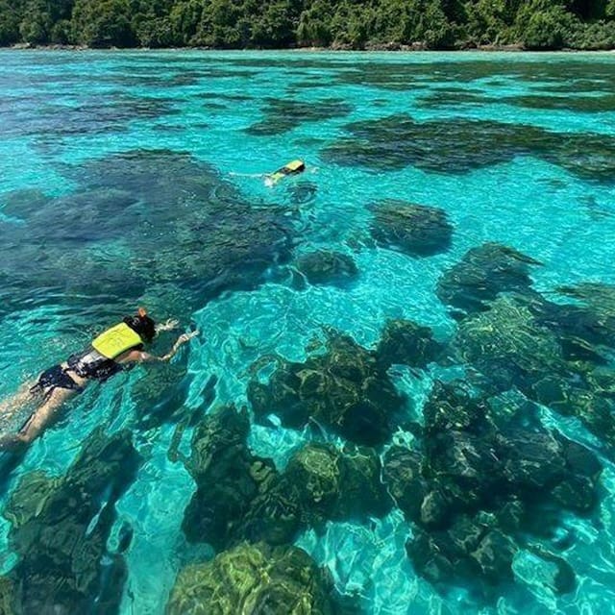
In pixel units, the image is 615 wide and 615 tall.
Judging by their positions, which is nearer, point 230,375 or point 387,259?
point 230,375

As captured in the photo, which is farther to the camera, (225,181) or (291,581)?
(225,181)

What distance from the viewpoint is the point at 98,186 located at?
14508 mm

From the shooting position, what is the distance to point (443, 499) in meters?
5.18

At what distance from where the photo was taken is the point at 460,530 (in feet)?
16.0

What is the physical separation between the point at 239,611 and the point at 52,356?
4.86m

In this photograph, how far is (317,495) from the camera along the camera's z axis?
208 inches

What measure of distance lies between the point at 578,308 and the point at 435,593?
19.1 feet

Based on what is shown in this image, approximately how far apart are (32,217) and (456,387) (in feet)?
36.6

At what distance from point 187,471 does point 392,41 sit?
79191mm

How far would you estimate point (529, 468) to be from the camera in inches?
216

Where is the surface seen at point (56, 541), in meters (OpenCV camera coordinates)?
(-2.43, 2.26, 4.80)

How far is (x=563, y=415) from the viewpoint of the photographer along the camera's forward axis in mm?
6270

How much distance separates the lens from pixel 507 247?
10.8m

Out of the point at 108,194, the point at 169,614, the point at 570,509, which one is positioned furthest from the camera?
the point at 108,194

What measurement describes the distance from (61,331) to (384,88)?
29834 mm

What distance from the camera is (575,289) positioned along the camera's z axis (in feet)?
29.9

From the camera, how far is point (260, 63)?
54000 millimetres

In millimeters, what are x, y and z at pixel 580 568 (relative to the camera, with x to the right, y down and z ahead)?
(2499, 2385, 4535)

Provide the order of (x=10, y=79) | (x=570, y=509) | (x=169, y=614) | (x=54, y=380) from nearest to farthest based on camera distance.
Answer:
(x=169, y=614), (x=570, y=509), (x=54, y=380), (x=10, y=79)

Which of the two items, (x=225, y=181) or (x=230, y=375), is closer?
(x=230, y=375)

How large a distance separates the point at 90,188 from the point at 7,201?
2.16 meters

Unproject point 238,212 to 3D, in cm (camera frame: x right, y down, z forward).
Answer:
(-175, -241, 1263)
